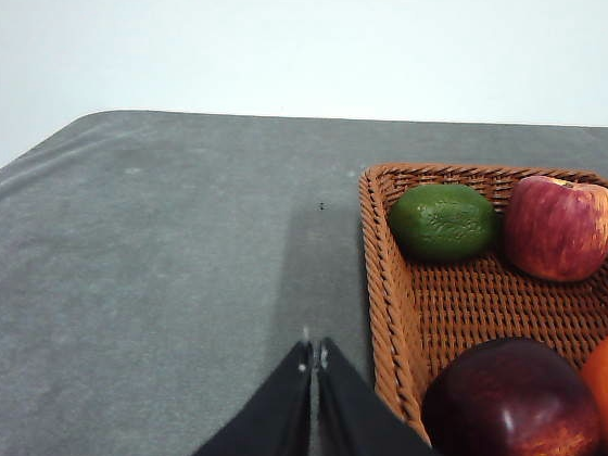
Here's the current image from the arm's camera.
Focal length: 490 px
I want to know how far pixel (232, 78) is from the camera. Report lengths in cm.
71.5 centimeters
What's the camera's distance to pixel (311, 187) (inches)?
20.5 inches
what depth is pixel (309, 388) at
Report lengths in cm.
10.2 centimeters
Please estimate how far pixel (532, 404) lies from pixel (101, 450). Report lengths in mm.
199 millimeters
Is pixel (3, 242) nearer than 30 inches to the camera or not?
yes
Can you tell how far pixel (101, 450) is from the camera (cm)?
24.3 centimeters
